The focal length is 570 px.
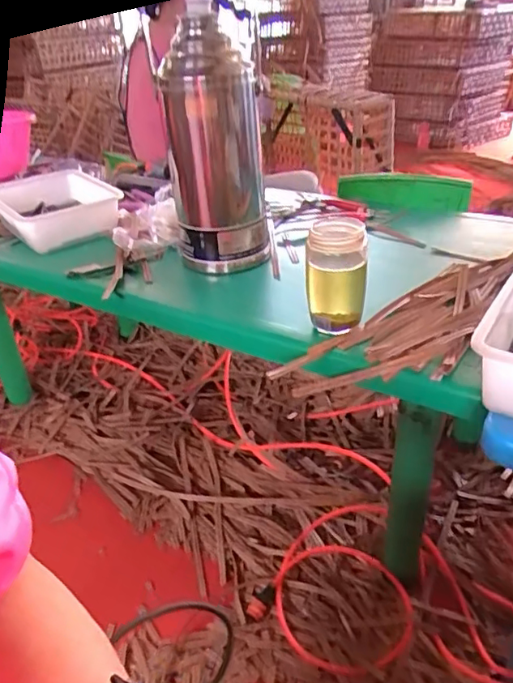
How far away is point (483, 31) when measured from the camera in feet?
7.782

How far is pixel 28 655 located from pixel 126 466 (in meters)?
0.942

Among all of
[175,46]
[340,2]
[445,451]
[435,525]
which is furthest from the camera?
[340,2]

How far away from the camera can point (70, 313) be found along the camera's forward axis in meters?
1.662

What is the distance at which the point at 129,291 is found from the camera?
90.2 cm

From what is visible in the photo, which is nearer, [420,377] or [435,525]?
[420,377]

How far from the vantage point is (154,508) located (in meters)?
1.108

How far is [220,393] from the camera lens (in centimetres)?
137.5

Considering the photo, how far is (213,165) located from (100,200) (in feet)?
0.794

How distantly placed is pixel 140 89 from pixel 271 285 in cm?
96.6

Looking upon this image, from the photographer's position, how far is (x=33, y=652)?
0.916ft

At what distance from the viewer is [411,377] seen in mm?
679

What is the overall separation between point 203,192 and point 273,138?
992 mm

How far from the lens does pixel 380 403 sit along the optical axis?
1257 millimetres

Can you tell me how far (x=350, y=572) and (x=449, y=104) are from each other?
7.668ft

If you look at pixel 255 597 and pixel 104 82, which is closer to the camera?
pixel 255 597

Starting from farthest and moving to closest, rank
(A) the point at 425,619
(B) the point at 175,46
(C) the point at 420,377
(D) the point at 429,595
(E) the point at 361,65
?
(E) the point at 361,65 → (D) the point at 429,595 → (A) the point at 425,619 → (B) the point at 175,46 → (C) the point at 420,377

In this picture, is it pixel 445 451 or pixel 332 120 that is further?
pixel 332 120

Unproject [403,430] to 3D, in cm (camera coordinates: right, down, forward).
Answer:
(21.8, 13.2, 83.4)

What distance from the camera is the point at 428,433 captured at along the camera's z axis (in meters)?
0.808

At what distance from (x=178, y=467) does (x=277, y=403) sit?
0.282m

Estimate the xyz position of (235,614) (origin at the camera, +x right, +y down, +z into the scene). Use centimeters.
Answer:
(-3.4, 44.2, 90.6)

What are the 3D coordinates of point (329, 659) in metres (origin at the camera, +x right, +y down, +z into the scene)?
(0.112, 0.486, 0.855)
